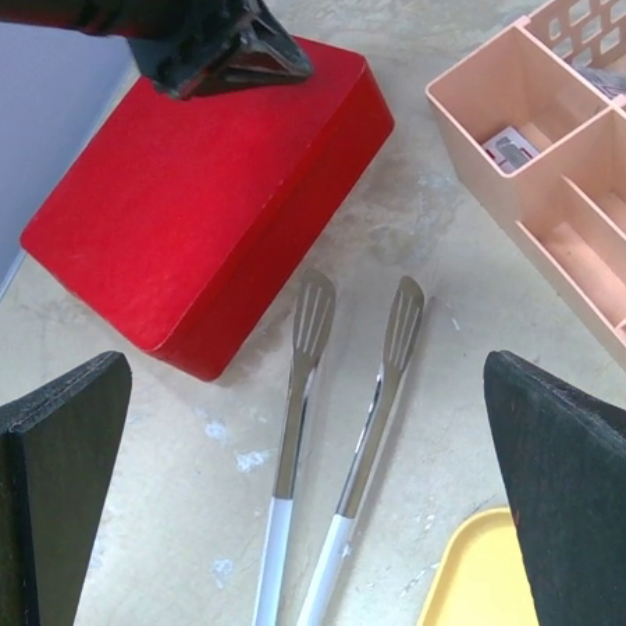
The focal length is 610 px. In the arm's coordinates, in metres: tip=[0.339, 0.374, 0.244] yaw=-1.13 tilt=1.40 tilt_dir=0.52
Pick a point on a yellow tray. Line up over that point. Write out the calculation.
Yellow tray: pixel (479, 594)
Where the gripper would land: (476, 505)
Gap right in the picture ≈ -0.004 m
Gap up in the picture ≈ -0.044 m
Picture right, in the arm's axes = (cos(yaw), sin(yaw)) = (cos(-1.13), sin(-1.13)) = (0.427, -0.904)
Picture up, in the arm's axes = (-sin(yaw), cos(yaw)) = (0.904, 0.427)
Move = gap right × picture right + gap up × picture up = -0.004 × (0.427, -0.904) + (-0.044) × (0.904, 0.427) = (-0.041, -0.015) m
New position = tip + move = (0.339, 0.374) + (-0.041, -0.015) = (0.298, 0.359) m
Distance to move = √((-0.041)² + (-0.015)²) = 0.044 m
Already lined up (within 0.02 m)? 0.044 ≥ 0.02, so no
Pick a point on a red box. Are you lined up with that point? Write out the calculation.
Red box: pixel (180, 221)
Where the gripper would land: (476, 505)
Gap right in the picture ≈ -0.165 m
Gap up in the picture ≈ 0.187 m
Picture right, in the arm's axes = (cos(yaw), sin(yaw)) = (cos(-1.13), sin(-1.13)) = (0.427, -0.904)
Picture up, in the arm's axes = (-sin(yaw), cos(yaw)) = (0.904, 0.427)
Move = gap right × picture right + gap up × picture up = -0.165 × (0.427, -0.904) + 0.187 × (0.904, 0.427) = (0.099, 0.229) m
New position = tip + move = (0.339, 0.374) + (0.099, 0.229) = (0.438, 0.603) m
Distance to move = √(0.099² + 0.229²) = 0.249 m
Lined up (within 0.02 m)? 0.249 ≥ 0.02, so no
